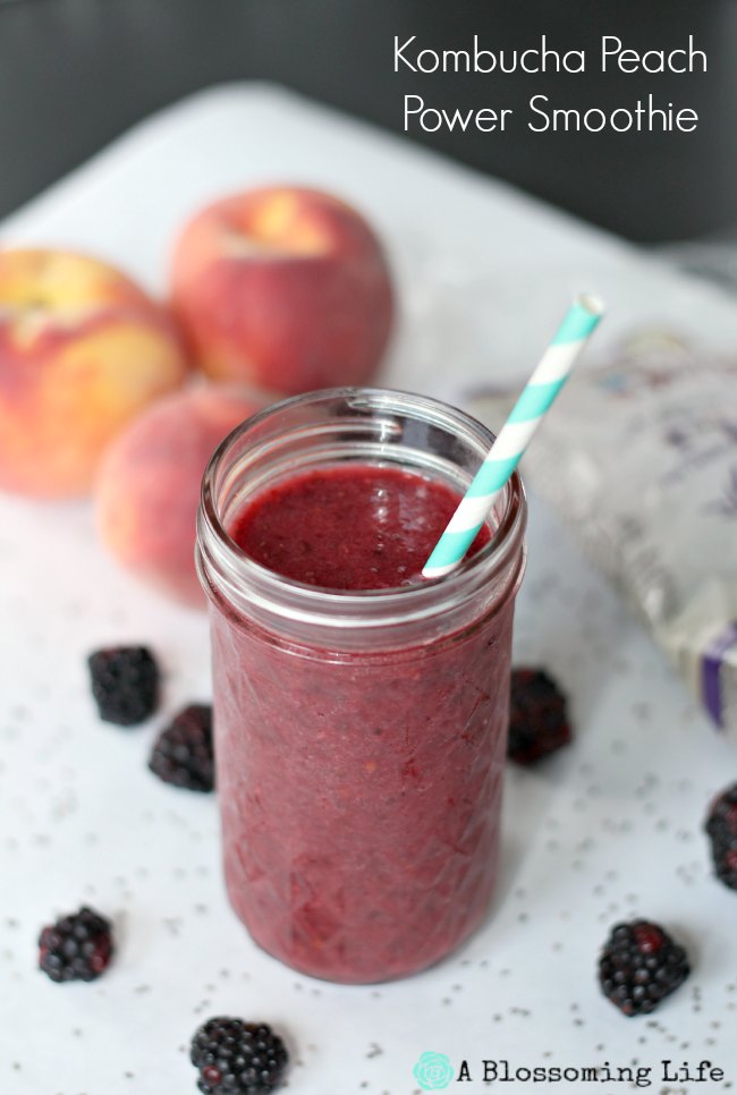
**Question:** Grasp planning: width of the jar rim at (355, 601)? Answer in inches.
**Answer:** 3in.

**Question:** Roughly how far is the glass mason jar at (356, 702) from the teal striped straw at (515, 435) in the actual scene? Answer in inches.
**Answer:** 3in.

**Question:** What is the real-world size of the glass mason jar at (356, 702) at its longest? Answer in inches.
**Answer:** 5in.

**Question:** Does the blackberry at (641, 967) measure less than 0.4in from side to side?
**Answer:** No.

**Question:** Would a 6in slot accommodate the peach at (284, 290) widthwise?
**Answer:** Yes.

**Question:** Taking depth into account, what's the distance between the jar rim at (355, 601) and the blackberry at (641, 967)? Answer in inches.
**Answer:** 5in.

